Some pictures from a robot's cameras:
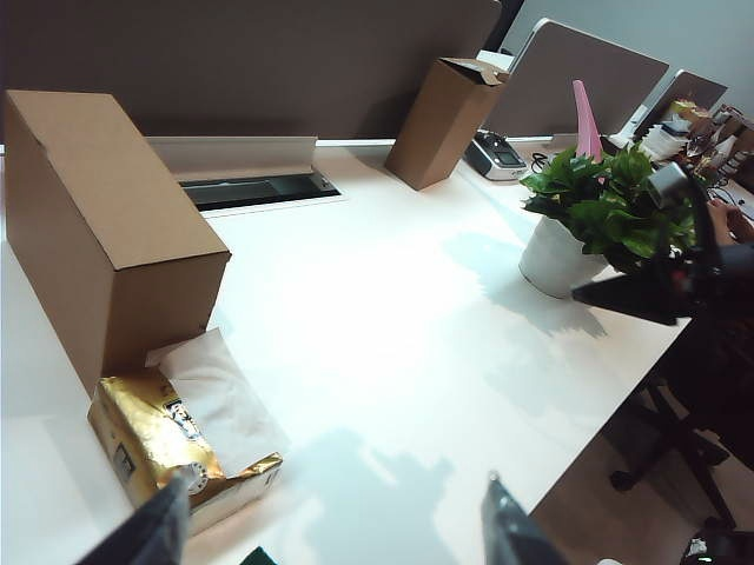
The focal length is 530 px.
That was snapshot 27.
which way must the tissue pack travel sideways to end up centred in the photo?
right
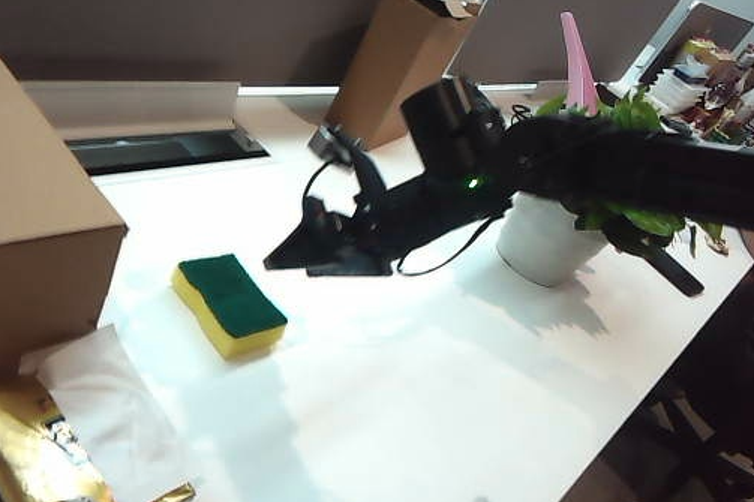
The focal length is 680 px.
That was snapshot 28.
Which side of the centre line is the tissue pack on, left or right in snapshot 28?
left
